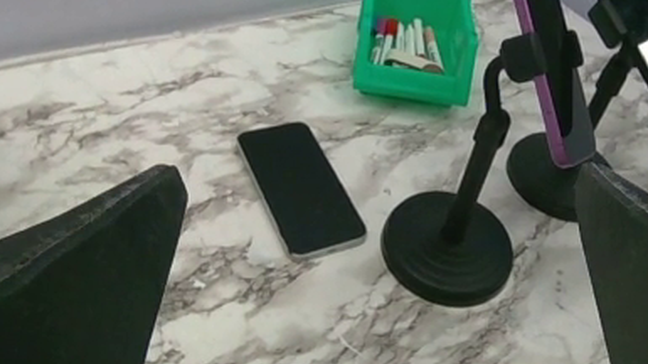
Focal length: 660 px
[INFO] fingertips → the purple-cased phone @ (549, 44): 281 millimeters.
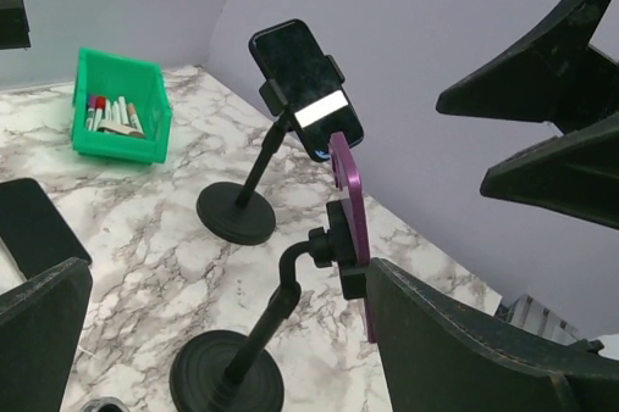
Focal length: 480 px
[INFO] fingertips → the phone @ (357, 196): 145 millimeters.
